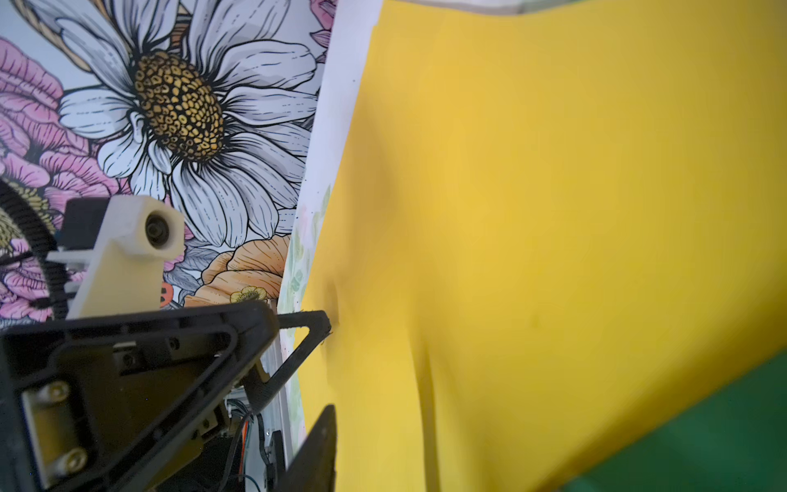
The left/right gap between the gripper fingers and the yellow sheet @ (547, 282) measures 39 millimetres right.
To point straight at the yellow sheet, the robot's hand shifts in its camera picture up.
